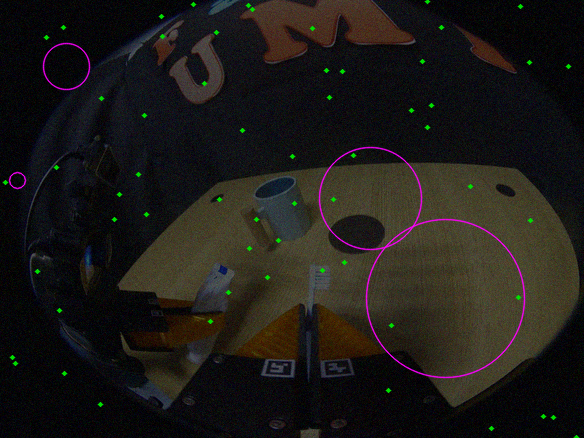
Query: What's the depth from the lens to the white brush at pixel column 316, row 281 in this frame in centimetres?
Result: about 14.4 cm
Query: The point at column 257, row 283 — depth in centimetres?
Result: about 26.9 cm
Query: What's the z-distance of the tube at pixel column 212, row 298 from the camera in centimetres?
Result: about 18.6 cm
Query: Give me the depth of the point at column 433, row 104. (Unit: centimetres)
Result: about 25.7 cm
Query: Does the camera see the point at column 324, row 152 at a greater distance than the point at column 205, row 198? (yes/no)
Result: no
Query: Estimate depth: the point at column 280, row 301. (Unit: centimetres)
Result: about 23.4 cm
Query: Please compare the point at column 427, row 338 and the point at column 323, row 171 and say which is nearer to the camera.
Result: the point at column 427, row 338
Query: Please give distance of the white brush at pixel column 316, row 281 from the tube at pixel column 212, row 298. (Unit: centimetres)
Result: about 12.5 cm
